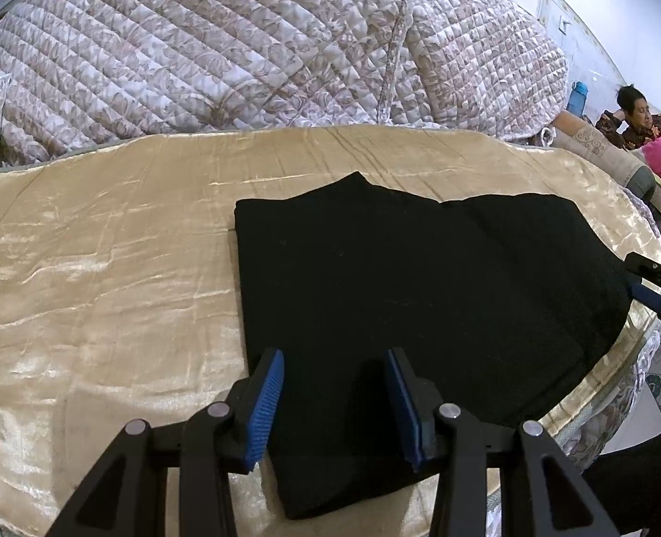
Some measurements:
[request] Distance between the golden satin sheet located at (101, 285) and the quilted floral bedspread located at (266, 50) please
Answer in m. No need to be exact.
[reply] 0.40 metres.
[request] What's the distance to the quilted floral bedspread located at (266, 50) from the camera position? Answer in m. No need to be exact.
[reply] 0.34 metres.
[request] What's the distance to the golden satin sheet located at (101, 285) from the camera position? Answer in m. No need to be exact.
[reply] 0.15 metres.
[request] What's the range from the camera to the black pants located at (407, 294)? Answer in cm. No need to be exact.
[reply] 16 centimetres.
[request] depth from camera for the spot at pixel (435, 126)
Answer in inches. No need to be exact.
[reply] 21 inches.
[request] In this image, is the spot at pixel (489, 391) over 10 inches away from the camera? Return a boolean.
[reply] False
